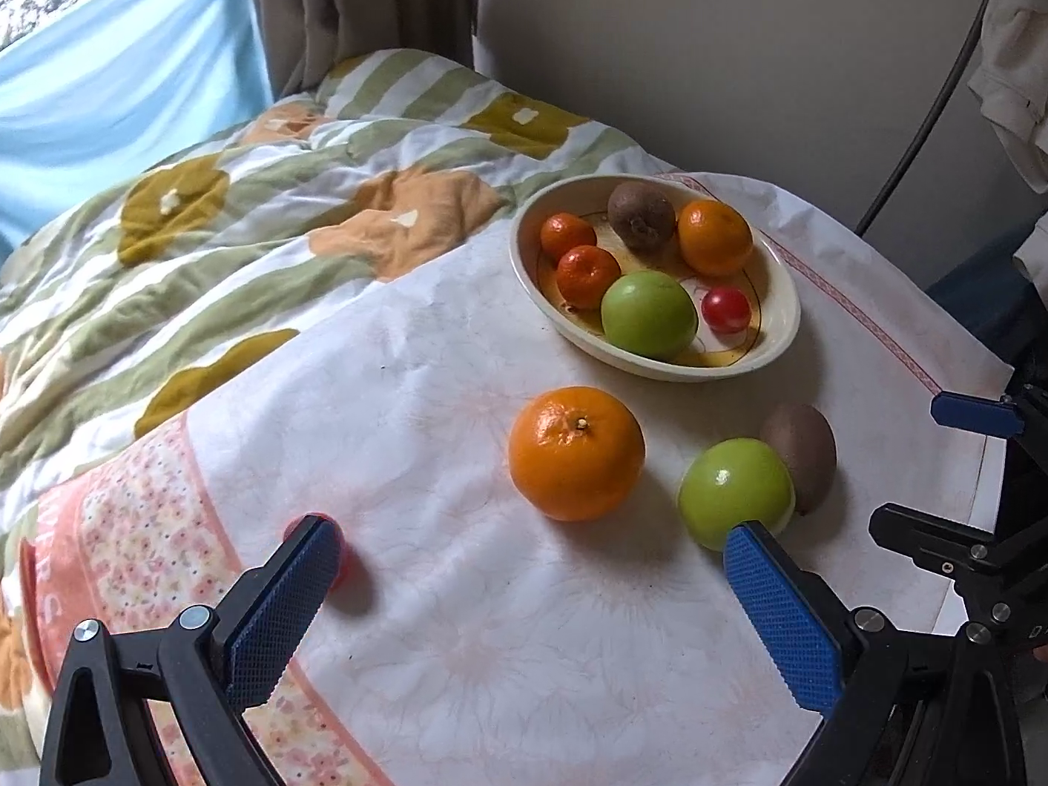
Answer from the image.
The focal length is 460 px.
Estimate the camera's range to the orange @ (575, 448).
182 millimetres
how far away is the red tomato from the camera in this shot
263 millimetres
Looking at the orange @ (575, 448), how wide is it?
58 millimetres
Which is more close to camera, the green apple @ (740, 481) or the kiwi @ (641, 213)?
the green apple
